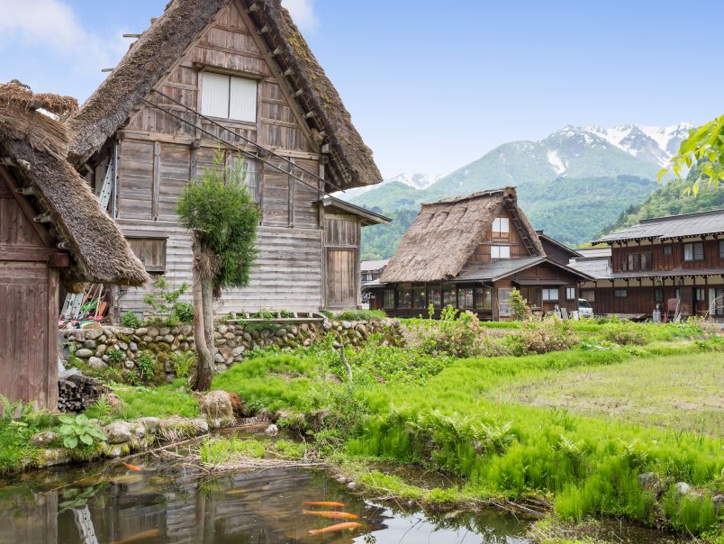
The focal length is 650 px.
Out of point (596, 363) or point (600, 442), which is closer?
point (600, 442)

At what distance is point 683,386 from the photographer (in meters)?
12.0

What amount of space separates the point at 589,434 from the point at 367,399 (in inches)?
146

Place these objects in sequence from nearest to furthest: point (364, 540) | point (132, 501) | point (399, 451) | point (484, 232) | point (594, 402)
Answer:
point (364, 540) → point (132, 501) → point (399, 451) → point (594, 402) → point (484, 232)

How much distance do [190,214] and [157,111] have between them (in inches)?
190

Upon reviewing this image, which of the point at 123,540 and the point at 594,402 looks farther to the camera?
the point at 594,402

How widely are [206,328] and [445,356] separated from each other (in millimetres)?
5740

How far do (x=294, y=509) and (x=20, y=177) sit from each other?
6498 mm

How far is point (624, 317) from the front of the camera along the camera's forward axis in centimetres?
3897

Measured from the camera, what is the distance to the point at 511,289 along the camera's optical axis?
3341cm

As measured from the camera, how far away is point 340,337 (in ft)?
57.9

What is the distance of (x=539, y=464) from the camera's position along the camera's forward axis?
7.06 meters

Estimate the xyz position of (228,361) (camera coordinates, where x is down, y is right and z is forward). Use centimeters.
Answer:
(209, -313, 1531)

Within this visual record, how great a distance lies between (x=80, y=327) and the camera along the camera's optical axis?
45.6ft

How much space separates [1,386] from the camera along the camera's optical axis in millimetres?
9554

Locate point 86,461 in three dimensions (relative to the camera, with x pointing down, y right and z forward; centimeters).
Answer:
(261, -378, 906)

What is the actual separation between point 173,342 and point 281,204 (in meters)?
5.22

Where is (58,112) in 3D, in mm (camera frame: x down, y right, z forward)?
(-2322, -4411, 9489)

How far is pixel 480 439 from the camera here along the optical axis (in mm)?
7769

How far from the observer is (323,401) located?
10.4 metres

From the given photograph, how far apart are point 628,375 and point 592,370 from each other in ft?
3.83

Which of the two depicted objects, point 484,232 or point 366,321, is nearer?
point 366,321

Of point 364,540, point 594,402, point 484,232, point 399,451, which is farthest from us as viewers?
point 484,232
